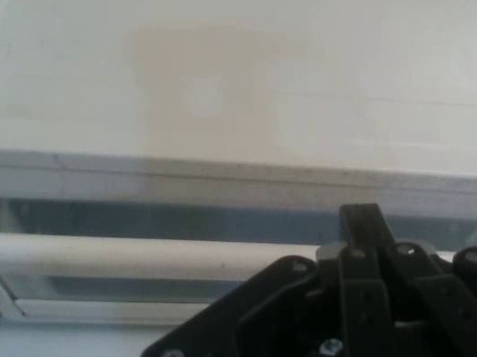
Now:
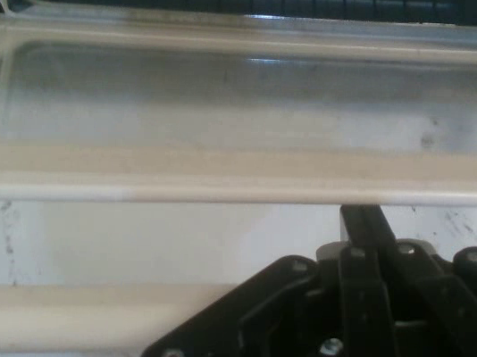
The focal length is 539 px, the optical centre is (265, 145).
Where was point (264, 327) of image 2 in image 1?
on the gripper
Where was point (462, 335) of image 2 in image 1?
on the gripper
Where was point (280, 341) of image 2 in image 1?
moved
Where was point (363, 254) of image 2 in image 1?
on the gripper
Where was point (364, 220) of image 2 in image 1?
on the gripper
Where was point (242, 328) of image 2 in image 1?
on the gripper
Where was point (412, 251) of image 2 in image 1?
on the gripper
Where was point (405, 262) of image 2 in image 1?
on the gripper
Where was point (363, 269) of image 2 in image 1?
on the gripper
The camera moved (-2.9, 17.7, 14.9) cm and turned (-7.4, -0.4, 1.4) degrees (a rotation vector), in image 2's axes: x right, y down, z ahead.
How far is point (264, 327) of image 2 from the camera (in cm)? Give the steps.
Match in image 1: it moves with the camera, so can't triangulate
Depth ≈ 11.6 cm
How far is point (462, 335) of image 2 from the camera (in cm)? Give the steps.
Match in image 1: it moves with the camera, so can't triangulate
Depth ≈ 9.8 cm
